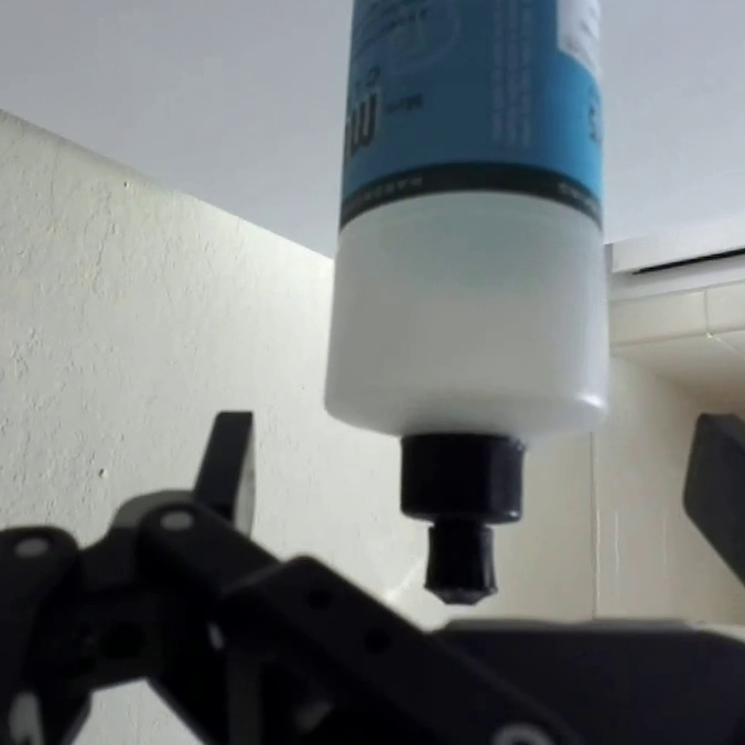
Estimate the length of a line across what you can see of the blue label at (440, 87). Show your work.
True size ≈ 5.8 cm
Endpoints: (348, 86), (600, 89)
Apparent size = √((600 − 348)² + (89 − 86)²) = 252 px
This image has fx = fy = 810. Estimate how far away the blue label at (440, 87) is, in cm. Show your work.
Distance from the camera = focal length × true size ÷ apparent size = 810 × 5.8 ÷ 252 = 18.6 cm
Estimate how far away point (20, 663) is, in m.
0.087
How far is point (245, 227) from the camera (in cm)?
67.7
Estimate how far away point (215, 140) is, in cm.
41.0
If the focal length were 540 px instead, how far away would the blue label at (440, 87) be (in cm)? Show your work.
Distance from the camera = focal length × true size ÷ apparent size = 540 × 5.8 ÷ 252 = 12.4 cm
